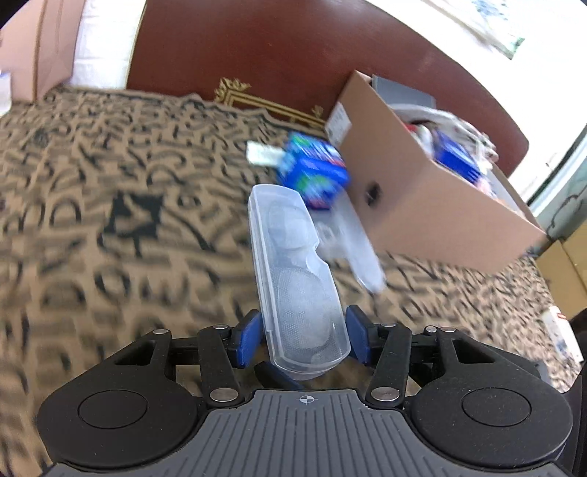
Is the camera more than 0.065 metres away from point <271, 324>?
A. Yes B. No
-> A.
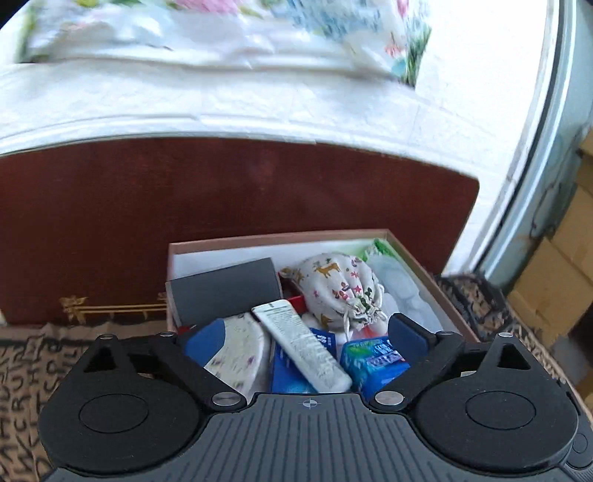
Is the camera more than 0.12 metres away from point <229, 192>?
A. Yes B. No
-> A.
